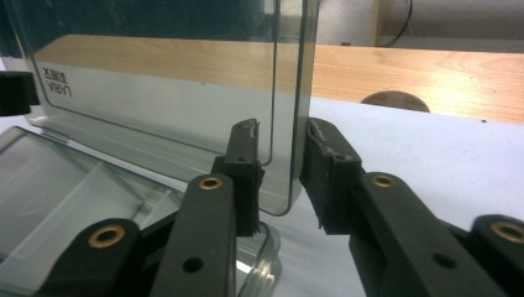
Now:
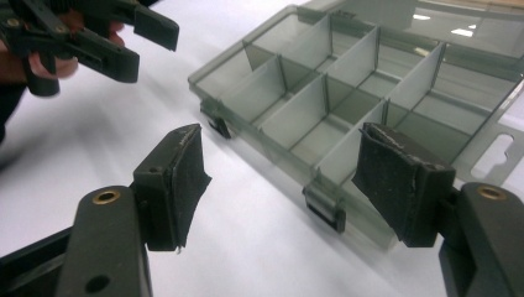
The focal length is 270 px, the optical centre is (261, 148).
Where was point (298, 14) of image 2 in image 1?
[30, 137]
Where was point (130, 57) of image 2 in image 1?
moved
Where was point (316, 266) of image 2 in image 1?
out of view
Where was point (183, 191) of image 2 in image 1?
on the gripper
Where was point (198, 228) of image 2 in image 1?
out of view
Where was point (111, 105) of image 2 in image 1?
out of view
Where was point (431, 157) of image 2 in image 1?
on the gripper
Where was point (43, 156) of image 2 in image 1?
out of view
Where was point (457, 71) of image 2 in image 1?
hidden
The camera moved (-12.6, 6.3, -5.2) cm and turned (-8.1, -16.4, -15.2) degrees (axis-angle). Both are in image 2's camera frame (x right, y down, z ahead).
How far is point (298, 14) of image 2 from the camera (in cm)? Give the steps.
Same point in image 1: (30, 137)
Lens distortion: small
Corrected for the turn = (30, 137) rotated by (8.1, 16.4, 15.2) degrees = (149, 61)
Disparity in x = 149 - 298 = -149 px
Pixels from centre = 149 - 261 = -112 px
Depth = (focal length * move right - pixels from centre * move ahead) / disparity = (270 * (-12.6) - (-112) * (-5.2)) / (-149) = (-3402 - 582.4) / (-149) = -3984.4 / (-149) = 26.7 cm
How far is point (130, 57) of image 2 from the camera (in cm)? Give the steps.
Same point in image 1: it moved, so can't triangulate
Estimated depth: about 17.7 cm
